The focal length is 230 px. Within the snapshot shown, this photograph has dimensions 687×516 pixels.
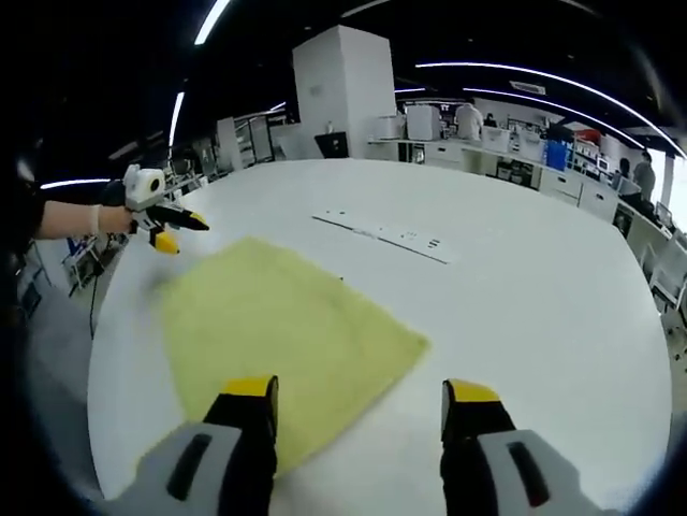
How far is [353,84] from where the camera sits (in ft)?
6.778

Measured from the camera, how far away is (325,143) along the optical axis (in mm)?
2314

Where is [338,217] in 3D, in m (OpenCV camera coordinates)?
(-0.034, -0.107, 0.427)

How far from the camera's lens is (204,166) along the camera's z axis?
14.327 ft

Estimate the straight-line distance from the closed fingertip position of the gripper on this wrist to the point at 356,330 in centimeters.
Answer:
7.5

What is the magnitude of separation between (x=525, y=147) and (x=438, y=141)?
0.894 meters

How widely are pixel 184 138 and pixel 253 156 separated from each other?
2.130m

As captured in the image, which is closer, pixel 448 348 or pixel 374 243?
pixel 448 348

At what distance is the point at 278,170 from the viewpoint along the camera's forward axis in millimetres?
1103

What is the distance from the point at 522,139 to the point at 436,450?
7.531ft

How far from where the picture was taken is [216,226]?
50.0 centimetres

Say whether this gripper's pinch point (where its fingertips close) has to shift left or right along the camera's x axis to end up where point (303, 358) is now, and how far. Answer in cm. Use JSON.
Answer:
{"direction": "left", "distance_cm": 5.6}

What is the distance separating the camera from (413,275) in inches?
10.53

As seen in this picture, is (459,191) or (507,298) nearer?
(507,298)

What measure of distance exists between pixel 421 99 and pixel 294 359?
6804 millimetres

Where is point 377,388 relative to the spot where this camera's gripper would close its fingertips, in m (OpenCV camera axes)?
(0.004, 0.031, 0.027)

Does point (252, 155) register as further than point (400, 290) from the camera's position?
Yes

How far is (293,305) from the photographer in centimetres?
23.6

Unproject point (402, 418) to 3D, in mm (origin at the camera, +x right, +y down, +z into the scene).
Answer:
(33, 104, 136)

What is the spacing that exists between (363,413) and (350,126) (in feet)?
9.444

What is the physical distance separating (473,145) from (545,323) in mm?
2265

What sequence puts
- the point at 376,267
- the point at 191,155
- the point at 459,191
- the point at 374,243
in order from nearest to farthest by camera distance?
the point at 376,267 < the point at 374,243 < the point at 459,191 < the point at 191,155

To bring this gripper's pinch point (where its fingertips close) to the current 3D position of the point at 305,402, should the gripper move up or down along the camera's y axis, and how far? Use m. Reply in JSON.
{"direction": "down", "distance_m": 0.042}

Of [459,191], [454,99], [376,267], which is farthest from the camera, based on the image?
[454,99]

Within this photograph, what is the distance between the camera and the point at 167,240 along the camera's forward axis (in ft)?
0.827

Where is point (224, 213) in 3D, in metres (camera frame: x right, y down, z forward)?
(-0.394, -0.179, 0.580)

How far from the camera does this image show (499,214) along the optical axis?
404mm
